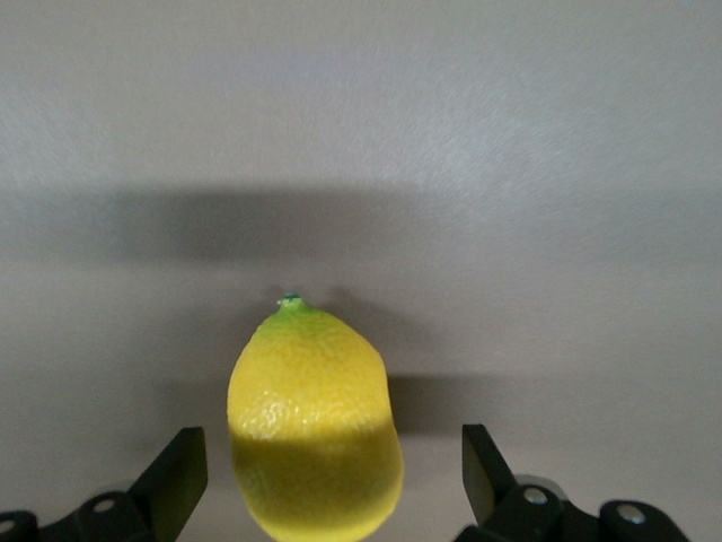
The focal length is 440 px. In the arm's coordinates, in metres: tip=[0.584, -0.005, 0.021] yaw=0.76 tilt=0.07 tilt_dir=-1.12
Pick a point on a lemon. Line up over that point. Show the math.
Lemon: at (314, 440)
Spot straight below the gripper: (335, 431)
Error right in the image ~ -0.004 m
Error up in the image ~ 0.015 m, ignoring height (the point only appears below the landing spot because of the viewpoint)
Image right, in the arm's axes = (cos(yaw), sin(yaw)) = (cos(0.76), sin(0.76)) = (0.725, 0.689)
Image up, in the arm's axes = (-sin(yaw), cos(yaw)) = (-0.689, 0.725)
Move = error right * image right + error up * image up = -0.004 * (0.725, 0.689) + 0.015 * (-0.689, 0.725) = (-0.013, 0.008) m
Target = tip + move = (0.584, -0.005) + (-0.013, 0.008) = (0.571, 0.003) m
Distance to move = sqrt((-0.013)**2 + 0.008**2) = 0.015 m
Already lined up (within 0.02 m)? 0.015 < 0.02, so yes
